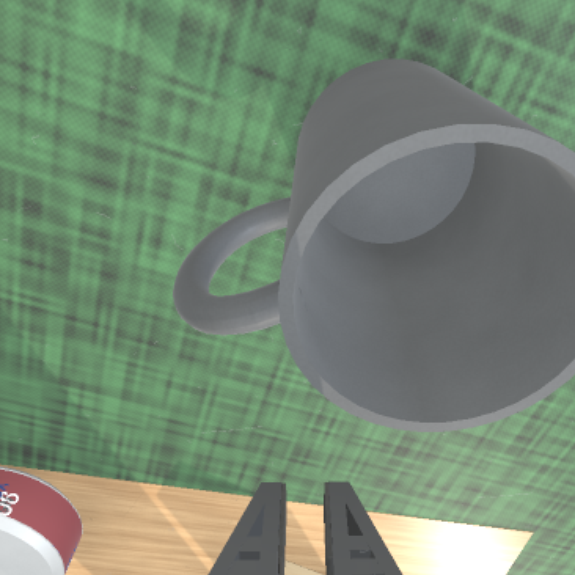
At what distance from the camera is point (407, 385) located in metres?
0.130

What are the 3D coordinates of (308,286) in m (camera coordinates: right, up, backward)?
(0.006, 0.000, -0.139)

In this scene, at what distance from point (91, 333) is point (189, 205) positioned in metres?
0.080

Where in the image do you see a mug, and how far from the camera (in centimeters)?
[426, 255], 19.3 centimeters

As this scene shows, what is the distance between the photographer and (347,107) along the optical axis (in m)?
0.135

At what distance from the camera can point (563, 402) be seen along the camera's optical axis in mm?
251

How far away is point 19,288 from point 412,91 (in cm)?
18.9

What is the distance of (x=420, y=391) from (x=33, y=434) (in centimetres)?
22.8

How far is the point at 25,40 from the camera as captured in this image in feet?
0.622

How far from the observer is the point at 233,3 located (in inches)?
7.11

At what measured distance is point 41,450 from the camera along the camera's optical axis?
28.1cm

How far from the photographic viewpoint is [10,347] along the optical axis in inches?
9.86

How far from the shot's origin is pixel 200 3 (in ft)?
0.594

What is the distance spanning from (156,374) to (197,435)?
0.141ft

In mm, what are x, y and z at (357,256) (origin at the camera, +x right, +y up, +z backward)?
(27, 11, -196)
